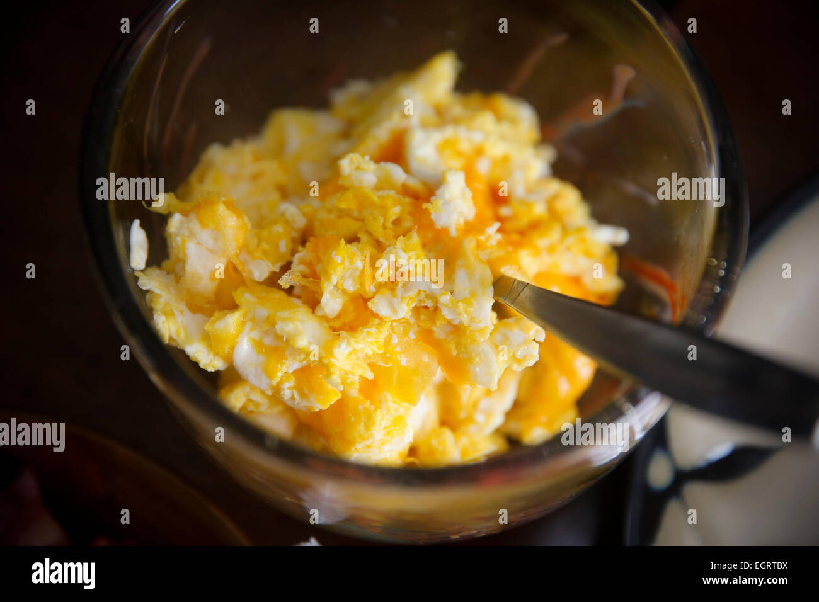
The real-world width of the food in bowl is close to 8.0 centimetres.
